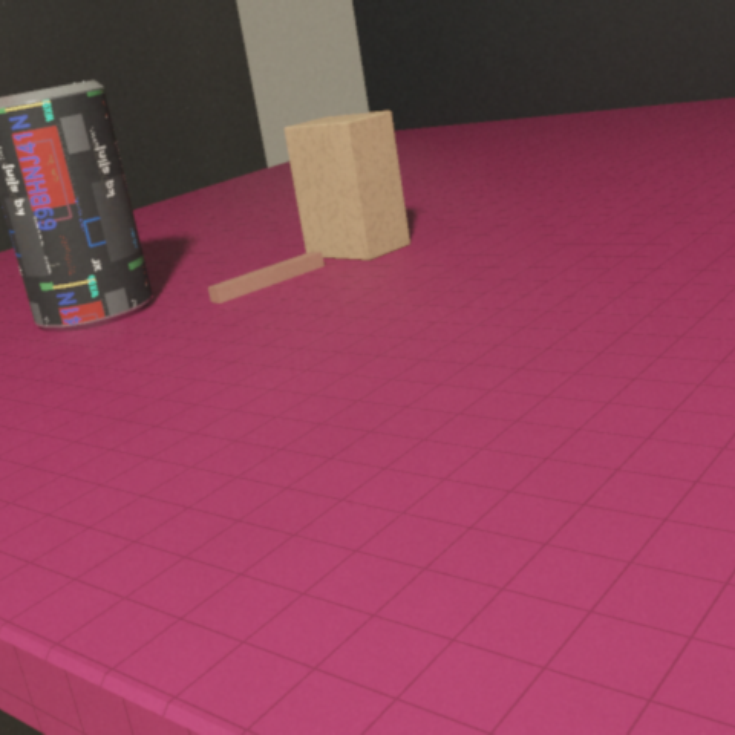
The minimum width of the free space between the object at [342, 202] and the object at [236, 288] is 1.4 cm.
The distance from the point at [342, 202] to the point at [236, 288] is 8.1 cm.
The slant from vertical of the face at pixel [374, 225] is 0°.
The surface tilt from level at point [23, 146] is 90°.
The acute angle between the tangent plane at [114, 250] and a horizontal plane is 90°.
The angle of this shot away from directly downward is 71°.
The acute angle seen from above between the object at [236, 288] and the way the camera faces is 51°.
